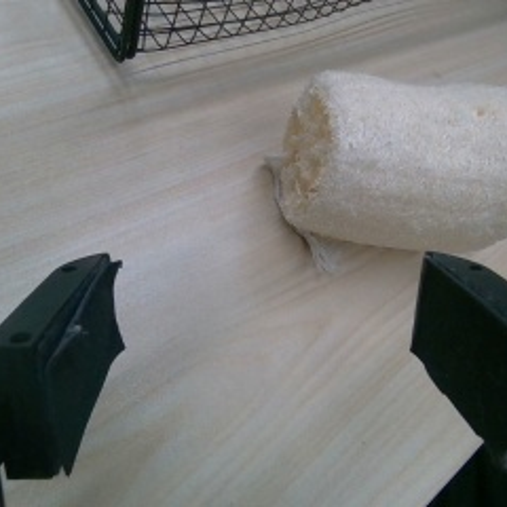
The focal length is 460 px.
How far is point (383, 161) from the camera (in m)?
0.145
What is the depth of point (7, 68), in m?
0.182
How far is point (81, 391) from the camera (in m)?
0.081
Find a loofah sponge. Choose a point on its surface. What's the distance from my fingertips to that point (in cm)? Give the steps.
Where the fingertips would meet: at (261, 284), depth ≈ 11.4 cm
Loofah sponge: at (406, 165), depth ≈ 14.7 cm
Ahead = object depth − fingertip depth = 14.7 − 11.4 = 3.3 cm
Right of the fingertips ≈ 5.0 cm
Down from the fingertips ≈ -3.6 cm
Total distance = √(ahead² + right² + down²) = √(3.3² + 5.0² + (-3.6)²) = 7.0 cm
